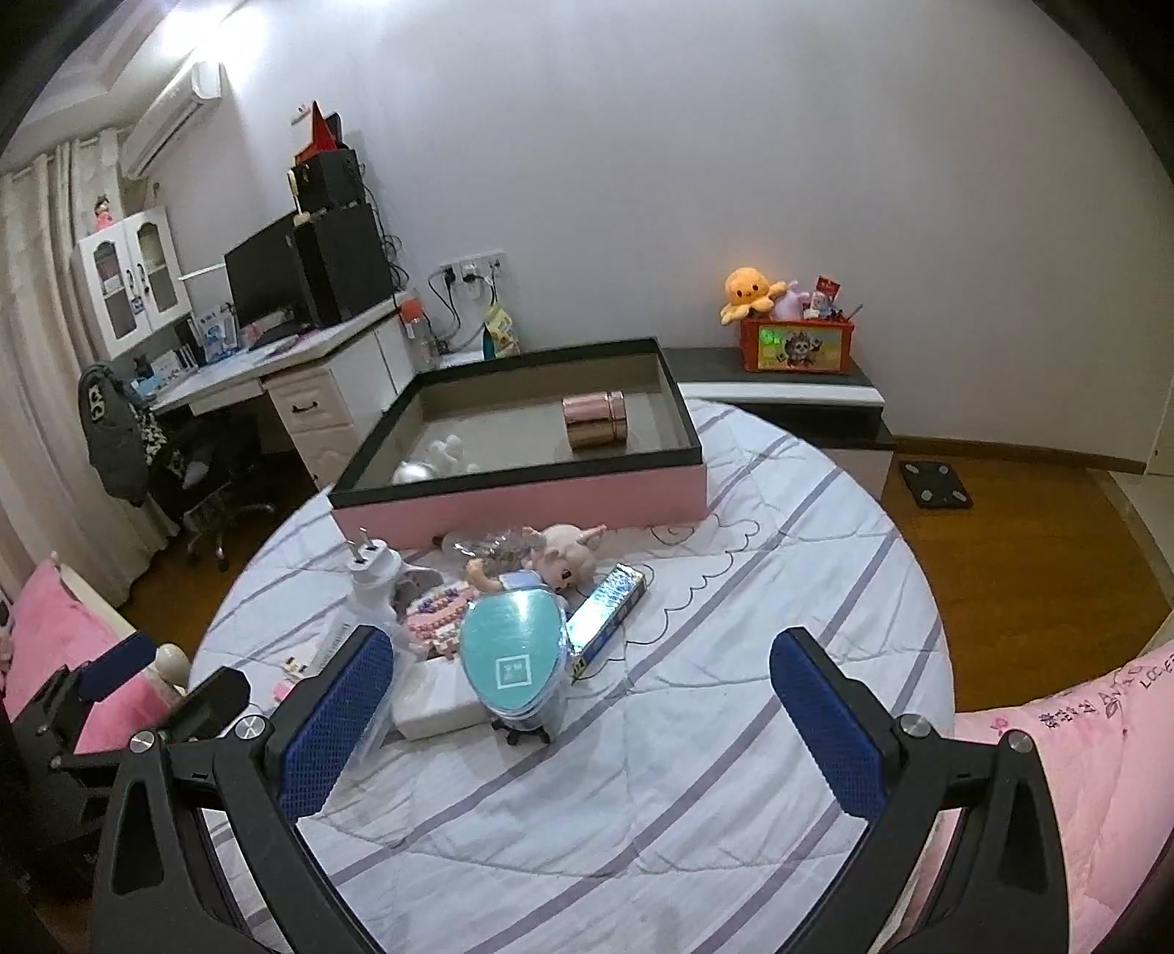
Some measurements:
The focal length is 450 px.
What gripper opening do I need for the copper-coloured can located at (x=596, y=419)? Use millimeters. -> 50 mm
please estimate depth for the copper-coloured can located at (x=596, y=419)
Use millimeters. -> 370 mm
